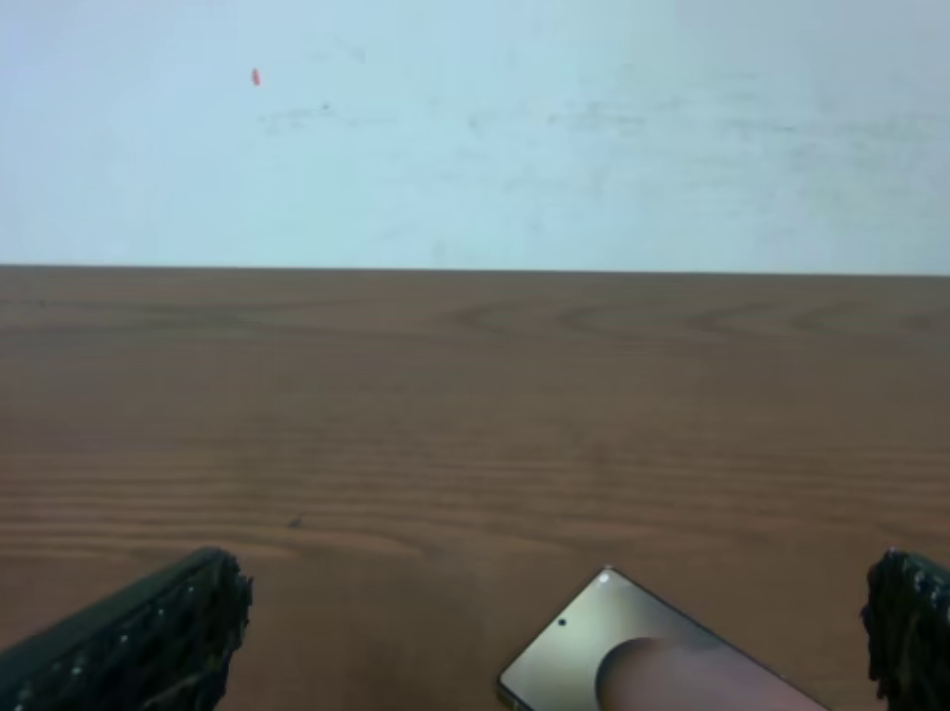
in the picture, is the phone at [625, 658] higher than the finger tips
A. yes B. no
B
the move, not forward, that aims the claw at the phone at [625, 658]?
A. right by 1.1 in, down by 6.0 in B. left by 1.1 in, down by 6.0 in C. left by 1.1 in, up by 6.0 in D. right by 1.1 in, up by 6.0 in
A
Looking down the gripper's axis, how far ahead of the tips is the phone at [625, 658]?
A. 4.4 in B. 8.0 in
A
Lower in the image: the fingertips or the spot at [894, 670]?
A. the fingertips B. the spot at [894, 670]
B
